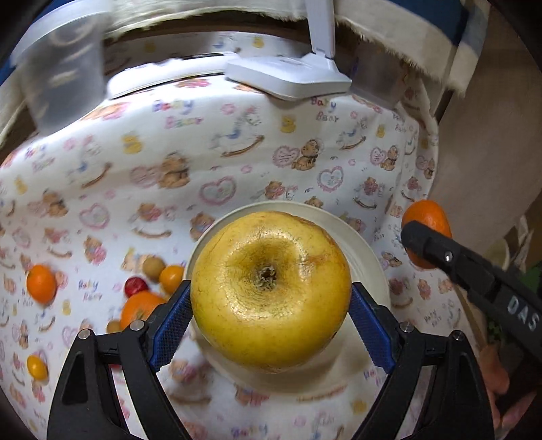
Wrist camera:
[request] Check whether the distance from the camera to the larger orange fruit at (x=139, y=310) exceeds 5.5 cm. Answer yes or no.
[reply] Yes
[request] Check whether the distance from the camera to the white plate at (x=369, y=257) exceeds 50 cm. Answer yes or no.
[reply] No
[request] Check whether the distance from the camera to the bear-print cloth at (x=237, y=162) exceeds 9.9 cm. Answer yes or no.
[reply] Yes
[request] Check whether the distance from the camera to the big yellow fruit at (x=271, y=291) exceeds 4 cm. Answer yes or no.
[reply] Yes
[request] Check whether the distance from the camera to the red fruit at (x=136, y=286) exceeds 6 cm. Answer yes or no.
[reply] Yes
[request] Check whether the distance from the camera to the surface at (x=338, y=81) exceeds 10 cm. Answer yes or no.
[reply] Yes
